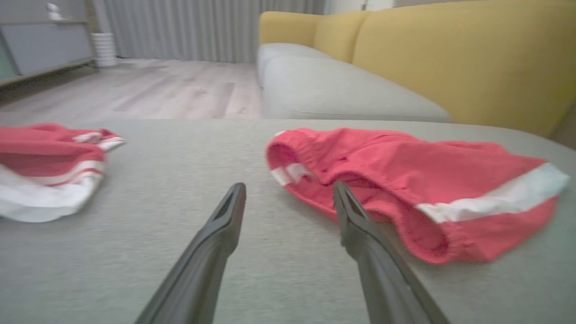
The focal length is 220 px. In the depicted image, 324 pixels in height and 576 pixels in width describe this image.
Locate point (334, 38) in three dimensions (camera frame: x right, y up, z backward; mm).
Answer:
(387, 1126, -1819)

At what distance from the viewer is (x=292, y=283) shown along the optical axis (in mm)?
154

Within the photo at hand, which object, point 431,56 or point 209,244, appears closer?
point 209,244

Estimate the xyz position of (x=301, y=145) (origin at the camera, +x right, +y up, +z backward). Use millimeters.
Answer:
(12, 24, -193)

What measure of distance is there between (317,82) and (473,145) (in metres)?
0.59

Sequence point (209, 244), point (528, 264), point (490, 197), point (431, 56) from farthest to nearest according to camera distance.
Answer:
point (431, 56) > point (490, 197) > point (528, 264) > point (209, 244)

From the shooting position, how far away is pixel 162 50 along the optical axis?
10.201 ft

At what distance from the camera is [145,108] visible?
4.765 ft

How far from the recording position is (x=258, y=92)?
6.461 ft

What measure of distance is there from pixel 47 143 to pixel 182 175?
0.13 m

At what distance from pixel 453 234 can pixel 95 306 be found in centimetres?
24.6

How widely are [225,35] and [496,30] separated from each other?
10.980 ft

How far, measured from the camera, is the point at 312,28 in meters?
2.44

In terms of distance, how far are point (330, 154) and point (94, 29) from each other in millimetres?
3457

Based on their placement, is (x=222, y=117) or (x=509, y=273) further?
(x=222, y=117)

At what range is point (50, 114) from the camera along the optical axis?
1.29 m

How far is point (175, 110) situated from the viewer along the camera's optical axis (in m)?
1.45

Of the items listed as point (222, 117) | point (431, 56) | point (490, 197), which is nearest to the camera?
point (490, 197)

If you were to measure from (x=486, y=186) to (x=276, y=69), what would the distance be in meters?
1.07

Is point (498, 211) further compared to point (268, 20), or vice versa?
point (268, 20)

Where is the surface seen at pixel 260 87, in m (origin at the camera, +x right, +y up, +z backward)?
(-0.268, 0.813, -2.112)

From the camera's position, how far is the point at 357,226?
80mm

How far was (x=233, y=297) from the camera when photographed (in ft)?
0.47
